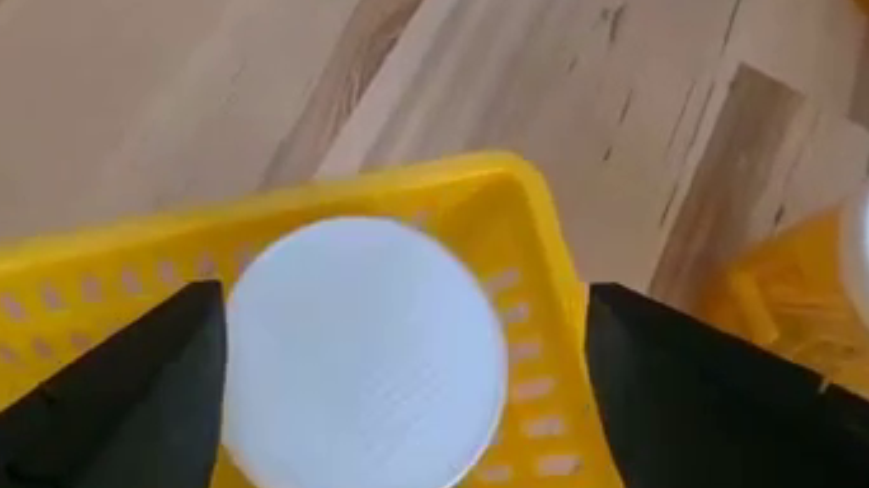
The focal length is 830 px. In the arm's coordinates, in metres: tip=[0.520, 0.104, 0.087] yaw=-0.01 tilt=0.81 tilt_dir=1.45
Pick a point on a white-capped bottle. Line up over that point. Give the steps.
White-capped bottle: at (364, 359)
Going straight down, the gripper lands at: (396, 347)
Gap right in the image ~ -0.005 m
Gap up in the image ~ -0.002 m
Image right, in the arm's axes = (cos(yaw), sin(yaw)) = (cos(-0.01), sin(-0.01)) = (1.000, -0.010)
Image up, in the arm's axes = (-sin(yaw), cos(yaw)) = (0.010, 1.000)
Move = gap right * image right + gap up * image up = -0.005 * (1.000, -0.010) + (-0.002) * (0.010, 1.000) = (-0.005, -0.002) m
New position = tip + move = (0.520, 0.104) + (-0.005, -0.002) = (0.515, 0.102) m
Distance to move = sqrt((-0.005)**2 + (-0.002)**2) = 0.005 m
Lined up before moving (within 0.02 m)? 0.005 < 0.02, so yes
